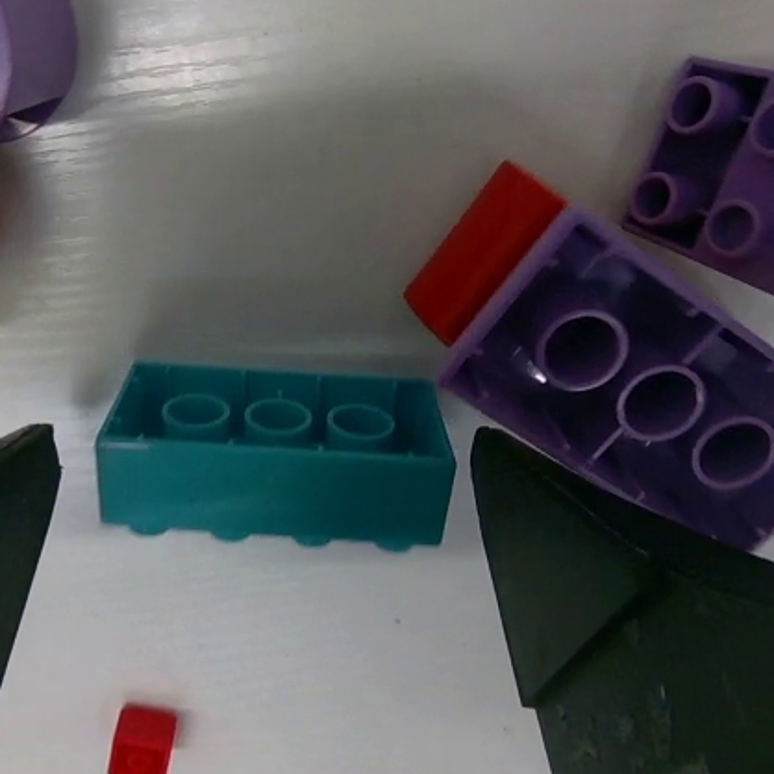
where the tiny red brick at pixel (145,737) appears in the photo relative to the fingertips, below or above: Below.
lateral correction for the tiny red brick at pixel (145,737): Left.
